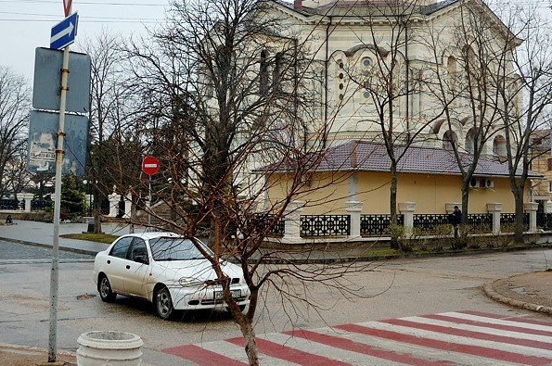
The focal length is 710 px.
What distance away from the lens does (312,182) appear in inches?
209

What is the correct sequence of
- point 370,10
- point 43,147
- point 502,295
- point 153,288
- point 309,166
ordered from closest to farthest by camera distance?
point 309,166 < point 43,147 < point 153,288 < point 502,295 < point 370,10

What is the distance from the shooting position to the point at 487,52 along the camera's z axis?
35.3 m

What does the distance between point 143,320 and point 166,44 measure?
20.6 m

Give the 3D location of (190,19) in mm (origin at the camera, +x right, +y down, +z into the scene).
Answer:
(-3719, -7114, 30446)

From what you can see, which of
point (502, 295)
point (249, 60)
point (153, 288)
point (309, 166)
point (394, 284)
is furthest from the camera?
point (249, 60)

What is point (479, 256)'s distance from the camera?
3074 centimetres

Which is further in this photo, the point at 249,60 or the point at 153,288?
the point at 249,60

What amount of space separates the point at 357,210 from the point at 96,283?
17170 mm

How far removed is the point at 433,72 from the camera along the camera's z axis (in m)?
39.3

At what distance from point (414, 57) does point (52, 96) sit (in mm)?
37666

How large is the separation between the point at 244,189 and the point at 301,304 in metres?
8.96

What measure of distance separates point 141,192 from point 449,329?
25.7 feet

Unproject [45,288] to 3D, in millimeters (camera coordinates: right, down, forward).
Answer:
(-5646, 2584, 17459)

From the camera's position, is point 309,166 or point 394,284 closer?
point 309,166

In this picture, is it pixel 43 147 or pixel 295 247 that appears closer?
pixel 295 247

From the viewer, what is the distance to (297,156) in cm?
515

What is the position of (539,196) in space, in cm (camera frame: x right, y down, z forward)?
(1962, 99, 5366)

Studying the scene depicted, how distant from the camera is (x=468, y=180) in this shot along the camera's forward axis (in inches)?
1316

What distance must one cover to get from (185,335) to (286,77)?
18.9 m

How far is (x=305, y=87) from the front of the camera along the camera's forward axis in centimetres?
3271

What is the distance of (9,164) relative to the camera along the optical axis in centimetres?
7699

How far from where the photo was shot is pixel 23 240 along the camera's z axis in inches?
1451
